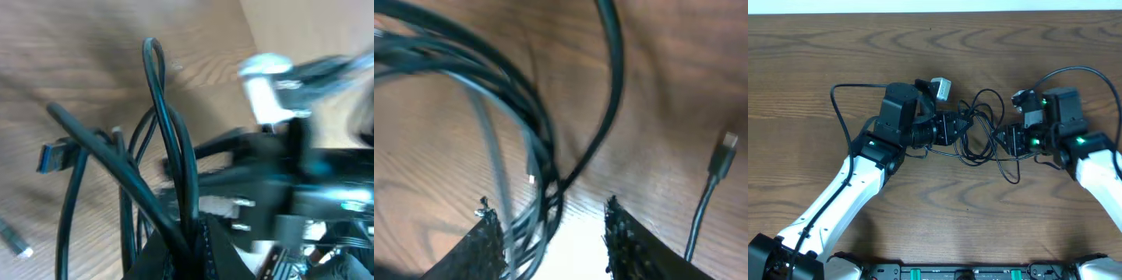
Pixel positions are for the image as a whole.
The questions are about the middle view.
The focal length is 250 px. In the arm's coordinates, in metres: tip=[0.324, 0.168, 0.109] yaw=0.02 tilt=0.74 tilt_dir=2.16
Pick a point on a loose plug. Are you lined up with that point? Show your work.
Loose plug: pixel (722, 151)
Going straight down, the gripper lands at: (611, 206)
Offset right in the image ≈ 0.075 m
Offset up in the image ≈ 0.039 m
Image right, in the arm's axes = (cos(yaw), sin(yaw)) = (cos(0.02), sin(0.02)) = (1.000, 0.020)
Image up, in the arm's axes = (-sin(yaw), cos(yaw)) = (-0.020, 1.000)
Move = offset right * image right + offset up * image up = 0.075 * (1.000, 0.020) + 0.039 * (-0.020, 1.000) = (0.074, 0.041) m
Target = tip + move = (0.324, 0.168) + (0.074, 0.041) = (0.398, 0.209) m
Distance to move = sqrt(0.074^2 + 0.041^2) = 0.085 m
Lined up (within 0.02 m)? 0.085 >= 0.02, so no
